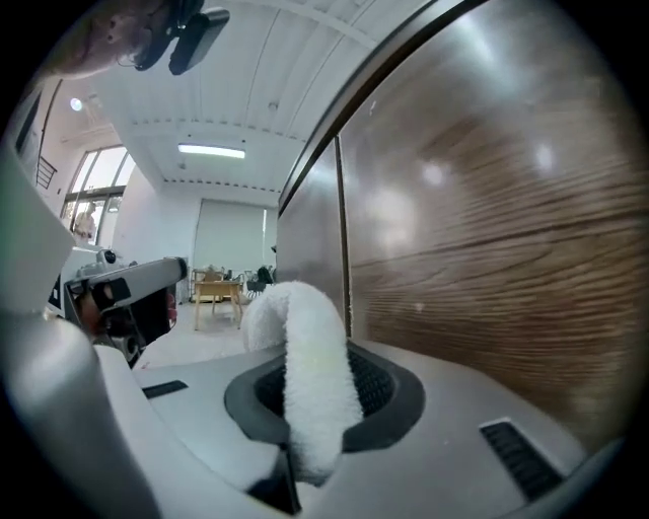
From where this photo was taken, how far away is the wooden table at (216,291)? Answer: about 127.0 cm
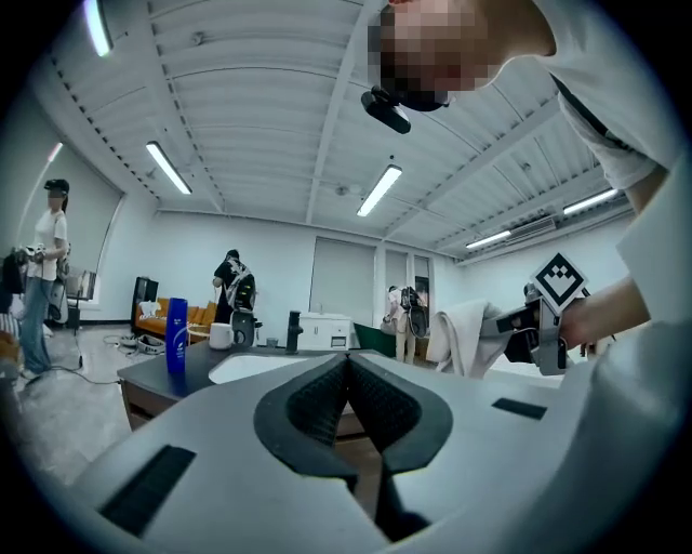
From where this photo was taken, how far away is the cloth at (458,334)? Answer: about 20.1 cm
